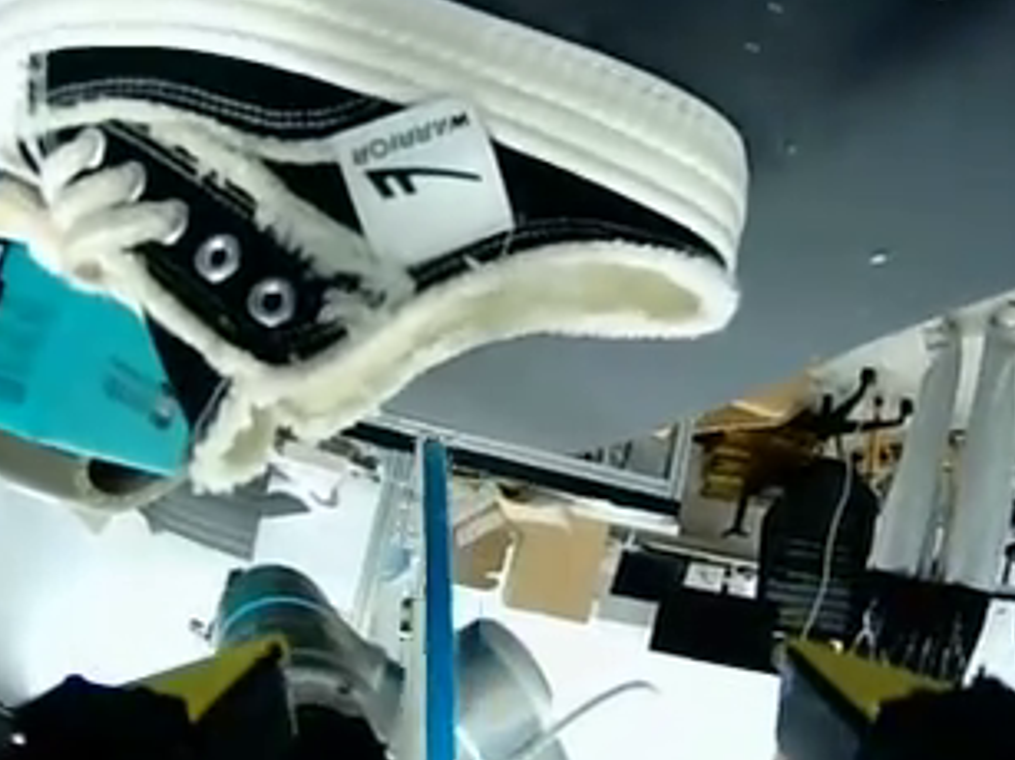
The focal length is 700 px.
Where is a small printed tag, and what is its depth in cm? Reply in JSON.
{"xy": [424, 173], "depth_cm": 15.1}
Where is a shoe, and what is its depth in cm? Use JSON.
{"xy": [342, 180], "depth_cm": 15.3}
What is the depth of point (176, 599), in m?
3.061
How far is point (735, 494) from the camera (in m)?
2.838
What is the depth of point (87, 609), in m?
2.974
